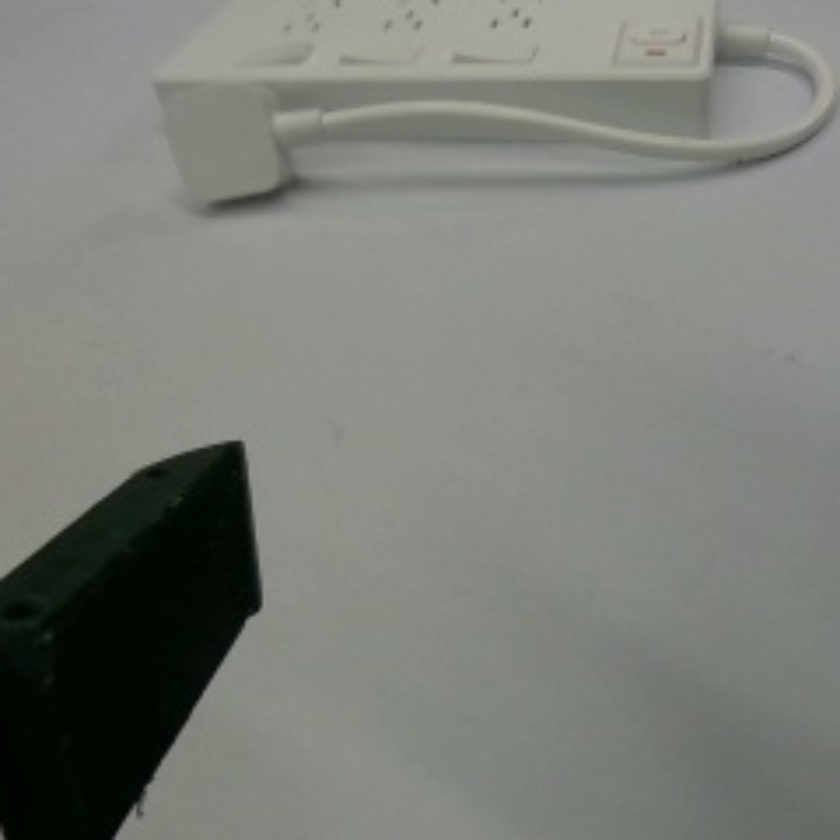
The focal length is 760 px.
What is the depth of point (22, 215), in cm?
28.1
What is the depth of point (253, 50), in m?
0.297
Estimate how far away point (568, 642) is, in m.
0.152
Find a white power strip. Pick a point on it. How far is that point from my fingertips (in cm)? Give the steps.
Where the fingertips would meet: pixel (587, 463), depth ~ 11.2 cm
White power strip: pixel (299, 71), depth ~ 28.0 cm
Ahead = object depth - fingertip depth = 28.0 - 11.2 = 16.8 cm
Right of the fingertips ~ -9.3 cm
Down from the fingertips ~ -13.5 cm
Total distance = sqrt(ahead**2 + right**2 + down**2) = sqrt(16.8**2 + (-9.3)**2 + (-13.5)**2) = 23.5 cm
